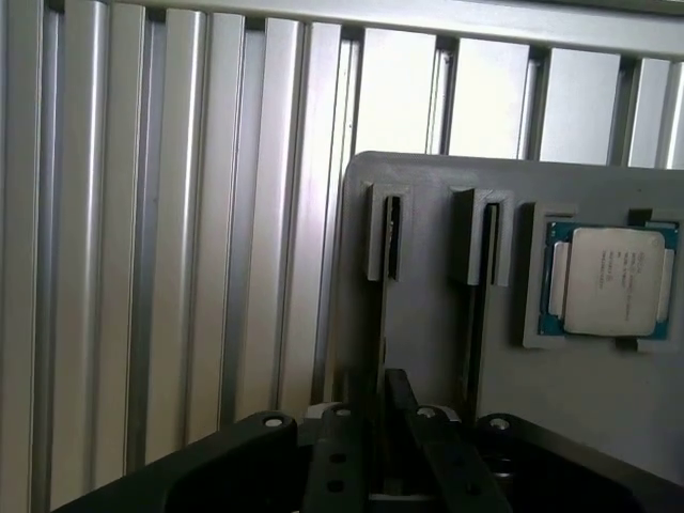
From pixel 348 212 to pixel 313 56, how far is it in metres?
0.066

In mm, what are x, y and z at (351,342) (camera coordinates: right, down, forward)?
(4, 34, 177)

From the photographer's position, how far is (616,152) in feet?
0.597

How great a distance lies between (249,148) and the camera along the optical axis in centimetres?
17.5

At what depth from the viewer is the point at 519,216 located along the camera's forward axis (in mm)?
171

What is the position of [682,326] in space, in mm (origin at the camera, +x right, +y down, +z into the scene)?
(144, 27, 175)

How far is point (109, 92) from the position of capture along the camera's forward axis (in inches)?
6.69

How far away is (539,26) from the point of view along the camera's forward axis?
174 mm

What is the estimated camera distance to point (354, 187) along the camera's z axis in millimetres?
172

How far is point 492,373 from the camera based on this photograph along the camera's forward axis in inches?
6.96

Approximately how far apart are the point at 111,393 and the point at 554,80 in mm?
230

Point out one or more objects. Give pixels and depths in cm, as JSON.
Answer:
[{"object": "ram", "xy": [391, 237], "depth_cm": 15.2}, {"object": "chip", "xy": [613, 280], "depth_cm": 16.2}]

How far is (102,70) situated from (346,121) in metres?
0.102

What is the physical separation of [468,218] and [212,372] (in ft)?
0.401

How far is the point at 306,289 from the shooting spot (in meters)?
0.178
